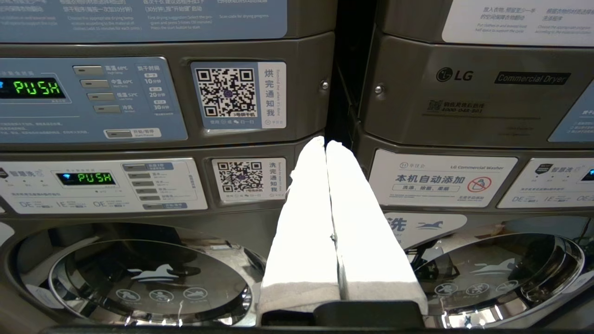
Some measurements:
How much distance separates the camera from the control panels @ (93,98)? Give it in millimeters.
It's about 321 millimeters away.
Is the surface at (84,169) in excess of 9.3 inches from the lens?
yes
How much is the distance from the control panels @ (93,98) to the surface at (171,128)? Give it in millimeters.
Somewhere around 82 millimeters.
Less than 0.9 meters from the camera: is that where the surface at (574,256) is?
yes
